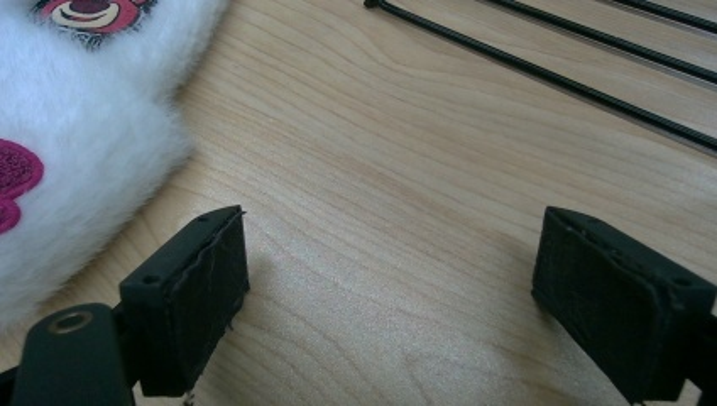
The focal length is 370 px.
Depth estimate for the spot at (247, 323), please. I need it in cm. I'd estimate 9.7 cm.
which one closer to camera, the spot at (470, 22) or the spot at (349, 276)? The closer one is the spot at (349, 276).
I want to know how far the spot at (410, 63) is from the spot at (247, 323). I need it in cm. Close to 11.0 cm.
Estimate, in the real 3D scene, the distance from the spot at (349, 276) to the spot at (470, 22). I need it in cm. approx 12.0 cm
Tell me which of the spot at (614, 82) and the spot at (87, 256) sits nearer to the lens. The spot at (87, 256) is closest.
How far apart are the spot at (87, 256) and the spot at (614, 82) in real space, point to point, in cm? I get 18.7 cm.
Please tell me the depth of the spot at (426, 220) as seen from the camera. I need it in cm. 11.1 cm from the camera.
